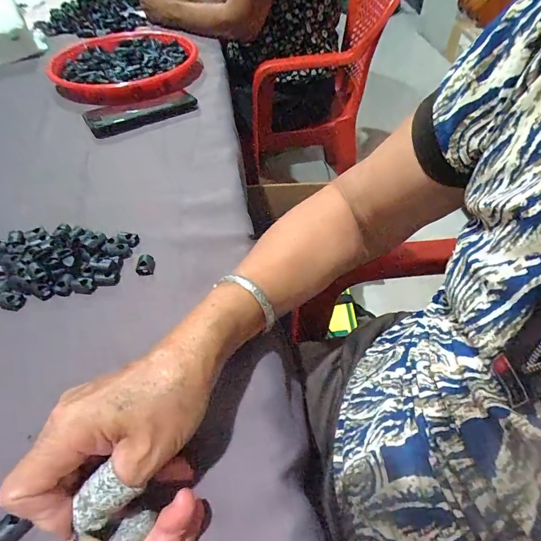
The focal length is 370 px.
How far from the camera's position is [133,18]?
849mm

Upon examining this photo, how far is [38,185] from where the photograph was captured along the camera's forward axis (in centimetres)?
45.6

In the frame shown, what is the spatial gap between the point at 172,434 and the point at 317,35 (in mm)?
863

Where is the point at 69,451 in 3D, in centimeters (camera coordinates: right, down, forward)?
(-10.2, 9.2, 18.6)

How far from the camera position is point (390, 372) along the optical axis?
0.942 ft

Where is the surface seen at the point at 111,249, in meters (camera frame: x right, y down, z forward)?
(-0.159, -0.021, 0.366)

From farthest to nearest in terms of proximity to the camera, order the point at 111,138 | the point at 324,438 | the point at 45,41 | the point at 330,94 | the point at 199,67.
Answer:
the point at 330,94 → the point at 45,41 → the point at 199,67 → the point at 111,138 → the point at 324,438

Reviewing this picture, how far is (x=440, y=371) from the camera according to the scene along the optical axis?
0.760 feet

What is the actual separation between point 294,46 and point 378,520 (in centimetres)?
83.4

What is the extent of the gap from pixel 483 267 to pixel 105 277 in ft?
1.013

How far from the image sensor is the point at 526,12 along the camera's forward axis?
198 millimetres

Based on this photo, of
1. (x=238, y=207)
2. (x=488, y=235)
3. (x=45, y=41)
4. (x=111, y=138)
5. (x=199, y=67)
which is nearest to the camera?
(x=488, y=235)

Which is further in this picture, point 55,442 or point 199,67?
point 199,67

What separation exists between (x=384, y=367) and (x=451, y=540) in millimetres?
119

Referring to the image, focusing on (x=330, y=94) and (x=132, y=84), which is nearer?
(x=132, y=84)

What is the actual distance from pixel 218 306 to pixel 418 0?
2613mm

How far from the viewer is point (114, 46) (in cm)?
68.9

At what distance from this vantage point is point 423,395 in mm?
242

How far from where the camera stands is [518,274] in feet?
0.593

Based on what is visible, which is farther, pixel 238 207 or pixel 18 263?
pixel 238 207

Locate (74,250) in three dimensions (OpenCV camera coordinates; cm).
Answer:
(-19.1, -1.9, 35.6)

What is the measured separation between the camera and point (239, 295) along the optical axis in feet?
0.845

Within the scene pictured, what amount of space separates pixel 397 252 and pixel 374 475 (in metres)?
0.222
